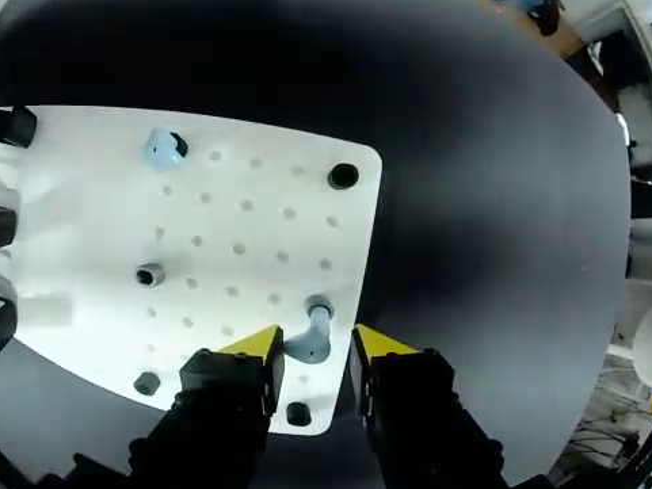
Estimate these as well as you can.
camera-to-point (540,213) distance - 172 millimeters
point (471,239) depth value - 159 millimeters
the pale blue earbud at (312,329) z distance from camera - 107 millimeters
